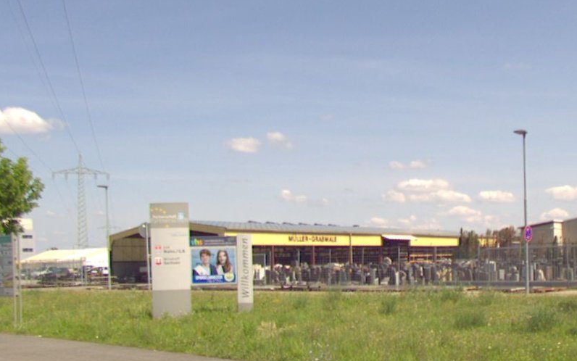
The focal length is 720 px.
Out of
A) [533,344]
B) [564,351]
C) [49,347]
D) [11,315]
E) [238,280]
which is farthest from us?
[11,315]

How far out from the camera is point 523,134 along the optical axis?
2837 cm

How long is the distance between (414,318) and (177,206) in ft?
23.6

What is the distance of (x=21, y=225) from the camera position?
115ft

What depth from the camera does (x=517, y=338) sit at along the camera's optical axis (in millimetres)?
12006

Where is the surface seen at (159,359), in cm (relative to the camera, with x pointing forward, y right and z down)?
(1368, -239, 330)

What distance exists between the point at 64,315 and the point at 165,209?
6.45 meters

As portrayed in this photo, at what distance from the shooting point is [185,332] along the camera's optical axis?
17.4m

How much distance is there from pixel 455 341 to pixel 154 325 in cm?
924

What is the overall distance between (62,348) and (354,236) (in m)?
50.5

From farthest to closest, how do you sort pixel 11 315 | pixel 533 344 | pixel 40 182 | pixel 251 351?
pixel 40 182
pixel 11 315
pixel 251 351
pixel 533 344

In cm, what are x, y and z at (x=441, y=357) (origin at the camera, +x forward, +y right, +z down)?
(1087, 238, 266)

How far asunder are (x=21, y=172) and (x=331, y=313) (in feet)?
66.4

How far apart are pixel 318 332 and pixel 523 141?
17453mm

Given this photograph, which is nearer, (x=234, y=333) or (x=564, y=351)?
(x=564, y=351)

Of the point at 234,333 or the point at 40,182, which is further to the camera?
the point at 40,182

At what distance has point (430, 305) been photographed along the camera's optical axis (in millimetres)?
18081

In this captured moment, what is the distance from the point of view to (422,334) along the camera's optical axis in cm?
1314

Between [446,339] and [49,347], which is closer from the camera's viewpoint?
[446,339]

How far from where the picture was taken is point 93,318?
21.8m

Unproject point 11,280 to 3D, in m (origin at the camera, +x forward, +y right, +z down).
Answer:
(21.99, -7.99, 2.92)

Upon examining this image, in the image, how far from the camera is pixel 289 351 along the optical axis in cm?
1292

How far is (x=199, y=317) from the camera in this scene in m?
19.3
